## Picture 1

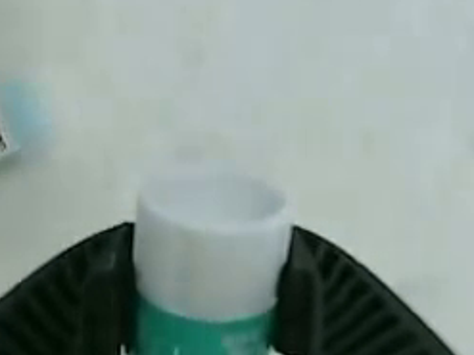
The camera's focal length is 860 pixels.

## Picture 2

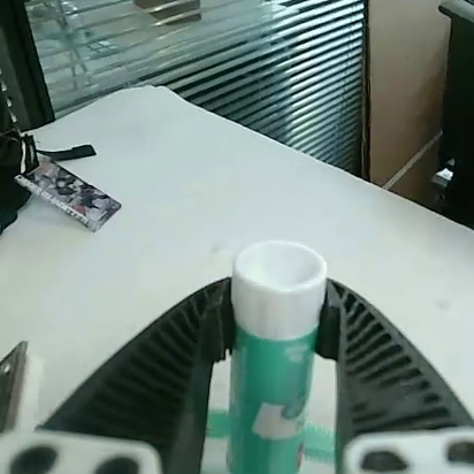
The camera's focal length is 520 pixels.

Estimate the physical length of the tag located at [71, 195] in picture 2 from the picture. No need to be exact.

about 97 millimetres

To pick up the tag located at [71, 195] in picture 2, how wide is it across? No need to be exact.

about 39 millimetres

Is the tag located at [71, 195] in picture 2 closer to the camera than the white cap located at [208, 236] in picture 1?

no

